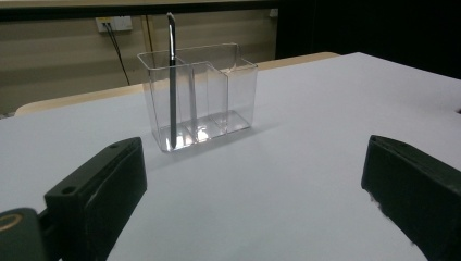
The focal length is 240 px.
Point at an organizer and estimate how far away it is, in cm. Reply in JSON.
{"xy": [217, 92], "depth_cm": 27.0}
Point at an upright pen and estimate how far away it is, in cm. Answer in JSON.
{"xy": [173, 82], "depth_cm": 23.7}
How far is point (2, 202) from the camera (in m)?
0.215
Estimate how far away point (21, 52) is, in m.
1.113
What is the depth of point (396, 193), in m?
0.076
